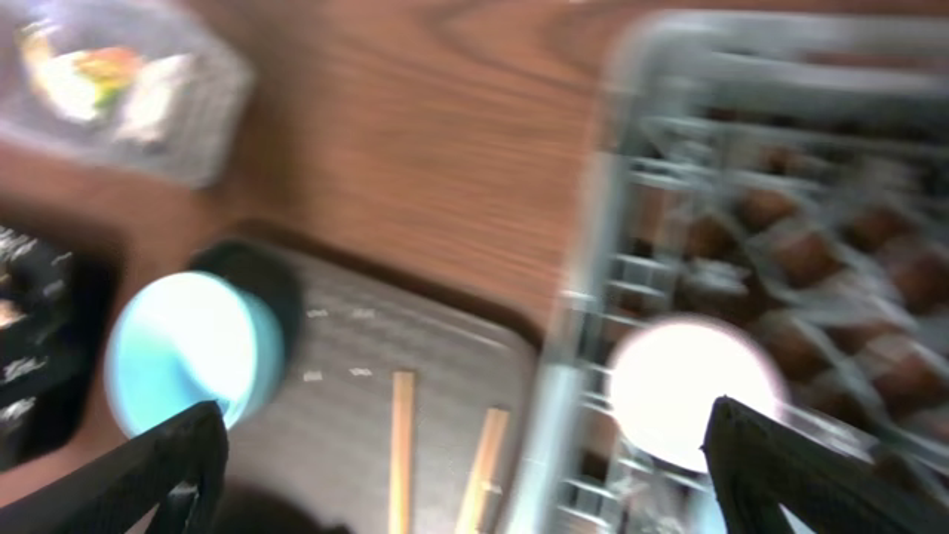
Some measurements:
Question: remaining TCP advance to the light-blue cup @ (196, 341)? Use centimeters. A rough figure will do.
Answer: 24 cm

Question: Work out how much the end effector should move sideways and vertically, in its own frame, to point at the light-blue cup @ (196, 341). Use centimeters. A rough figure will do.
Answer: left 21 cm, down 14 cm

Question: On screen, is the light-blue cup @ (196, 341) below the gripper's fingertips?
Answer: no

